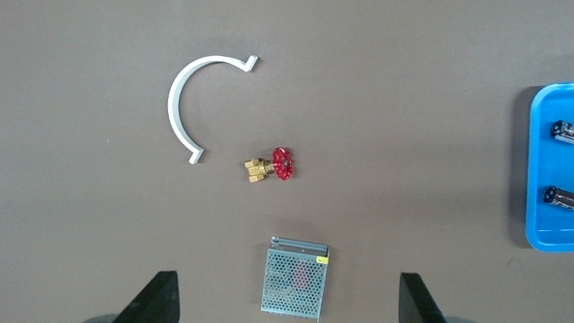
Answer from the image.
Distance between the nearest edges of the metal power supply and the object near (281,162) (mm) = 104
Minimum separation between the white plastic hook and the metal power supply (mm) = 177
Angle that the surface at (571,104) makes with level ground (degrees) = 4
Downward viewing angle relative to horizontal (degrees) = 78
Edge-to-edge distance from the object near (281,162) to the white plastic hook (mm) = 67
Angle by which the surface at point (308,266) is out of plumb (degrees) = 88
